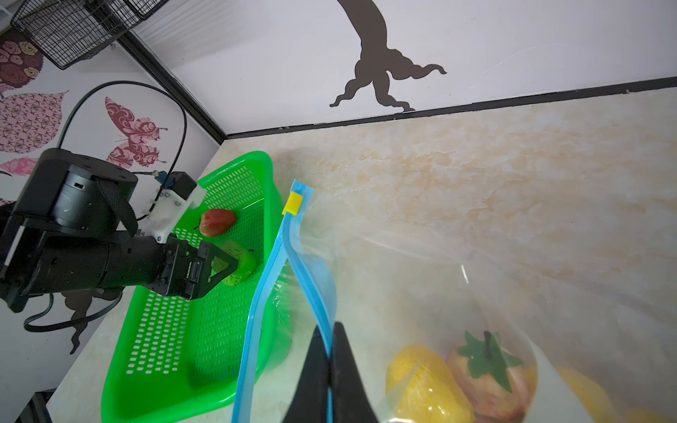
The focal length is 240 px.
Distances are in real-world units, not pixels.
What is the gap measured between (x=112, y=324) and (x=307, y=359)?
2.282 ft

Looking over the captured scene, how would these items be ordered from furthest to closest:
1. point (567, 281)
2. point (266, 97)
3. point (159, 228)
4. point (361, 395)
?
1. point (266, 97)
2. point (159, 228)
3. point (567, 281)
4. point (361, 395)

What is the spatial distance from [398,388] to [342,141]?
1.402ft

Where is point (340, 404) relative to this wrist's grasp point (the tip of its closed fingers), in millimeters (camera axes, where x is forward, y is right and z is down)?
(-35, 4, -3)

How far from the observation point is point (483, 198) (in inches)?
12.84

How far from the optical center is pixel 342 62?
49.0 cm

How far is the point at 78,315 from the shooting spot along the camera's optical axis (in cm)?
57.2

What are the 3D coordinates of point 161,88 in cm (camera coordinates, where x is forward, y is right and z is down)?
(69.3, -48.8, -30.7)

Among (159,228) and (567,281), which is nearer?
(567,281)

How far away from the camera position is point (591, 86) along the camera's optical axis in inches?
14.37

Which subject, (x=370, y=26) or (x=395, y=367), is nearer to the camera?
(x=395, y=367)

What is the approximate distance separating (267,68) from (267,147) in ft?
0.591

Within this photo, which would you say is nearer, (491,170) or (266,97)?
(491,170)

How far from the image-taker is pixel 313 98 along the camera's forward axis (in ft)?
1.908

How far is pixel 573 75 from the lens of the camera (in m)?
0.364

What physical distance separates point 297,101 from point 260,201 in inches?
10.34

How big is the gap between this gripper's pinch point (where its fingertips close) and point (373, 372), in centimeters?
23.3

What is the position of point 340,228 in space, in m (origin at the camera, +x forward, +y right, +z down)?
(0.403, 0.019, 0.044)

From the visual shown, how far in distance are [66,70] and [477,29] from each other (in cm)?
84.4

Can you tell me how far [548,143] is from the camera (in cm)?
32.7

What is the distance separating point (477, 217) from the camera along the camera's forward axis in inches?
12.47

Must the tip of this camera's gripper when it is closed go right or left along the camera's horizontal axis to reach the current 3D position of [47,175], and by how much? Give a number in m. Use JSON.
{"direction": "left", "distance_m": 0.236}

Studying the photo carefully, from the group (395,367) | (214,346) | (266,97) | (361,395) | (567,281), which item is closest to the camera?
(361,395)

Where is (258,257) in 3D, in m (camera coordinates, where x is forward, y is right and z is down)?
(0.443, -0.130, 0.100)

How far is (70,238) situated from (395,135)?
18.45 inches

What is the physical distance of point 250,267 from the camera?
420 millimetres

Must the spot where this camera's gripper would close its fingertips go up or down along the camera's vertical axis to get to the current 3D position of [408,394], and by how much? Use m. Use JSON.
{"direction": "down", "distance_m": 0.088}
